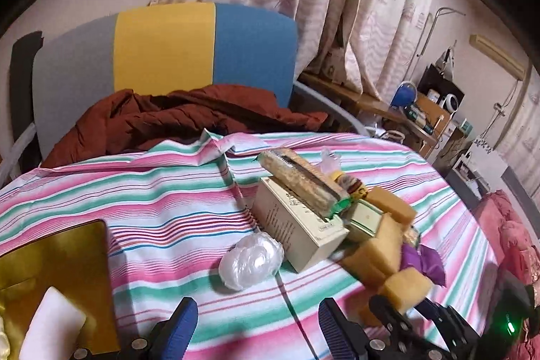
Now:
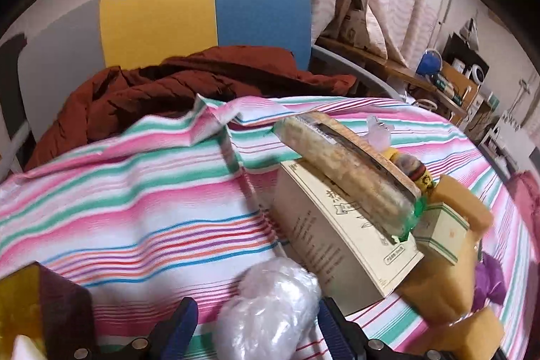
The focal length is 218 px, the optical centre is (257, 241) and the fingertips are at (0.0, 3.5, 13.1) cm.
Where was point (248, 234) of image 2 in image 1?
[238, 222]
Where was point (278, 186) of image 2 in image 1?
[258, 193]
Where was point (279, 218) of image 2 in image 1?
[258, 213]
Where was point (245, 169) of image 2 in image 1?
[237, 184]
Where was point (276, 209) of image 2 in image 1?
[256, 207]
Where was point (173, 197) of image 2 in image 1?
[187, 197]
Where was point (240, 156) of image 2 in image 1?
[234, 175]
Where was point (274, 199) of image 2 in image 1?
[255, 201]
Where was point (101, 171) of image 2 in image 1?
[128, 175]
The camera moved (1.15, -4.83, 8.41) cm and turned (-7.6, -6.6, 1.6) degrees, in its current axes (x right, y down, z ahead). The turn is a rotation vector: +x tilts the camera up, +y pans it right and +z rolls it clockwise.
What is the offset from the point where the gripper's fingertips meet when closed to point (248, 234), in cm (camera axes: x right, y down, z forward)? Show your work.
Same point in image 1: (238, 222)
Lens distortion: small
Without the rotation = (238, 222) rotated by (7.6, 6.6, -1.6) degrees = (262, 193)
Disparity in y = 193 - 234 = -41 px
Pixels from centre = 193 - 241 = -48 px
Depth = (focal length · move down - pixels from centre · move ahead) / disparity = (218 · (-4.83) - (-48) · 8.41) / (-41) = (-1052.94 - (-403.68)) / (-41) = -649.26 / (-41) = 15.8 cm
Right of the camera = (x - centre x) · depth / focal length = (248 - 257) · 15.8 / 218 = -0.7 cm
Down from the camera = (y - centre y) · depth / focal length = (234 - 241) · 15.8 / 218 = -0.5 cm
From the fingertips = (right, down, depth) - fingertips = (-0.7, -0.5, 15.8) - (0.0, 3.5, 13.1) = (-0.7, -4.0, 2.7) cm
Between the fingers? no
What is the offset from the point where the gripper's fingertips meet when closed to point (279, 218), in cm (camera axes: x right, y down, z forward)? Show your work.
Same point in image 1: (258, 213)
Lens distortion: small
Without the rotation = (258, 213) rotated by (7.6, 6.6, -1.6) degrees = (282, 182)
Disparity in y = 182 - 218 = -36 px
Pixels from centre = 182 - 241 = -59 px
Depth = (focal length · move down - pixels from centre · move ahead) / disparity = (218 · (-4.83) - (-59) · 8.41) / (-36) = (-1052.94 - (-496.19)) / (-36) = -556.75 / (-36) = 15.5 cm
Right of the camera = (x - centre x) · depth / focal length = (279 - 257) · 15.5 / 218 = 1.6 cm
Down from the camera = (y - centre y) · depth / focal length = (218 - 241) · 15.5 / 218 = -1.6 cm
From the fingertips = (right, down, depth) - fingertips = (1.6, -1.6, 15.5) - (0.0, 3.5, 13.1) = (1.6, -5.1, 2.4) cm
Between the fingers? no
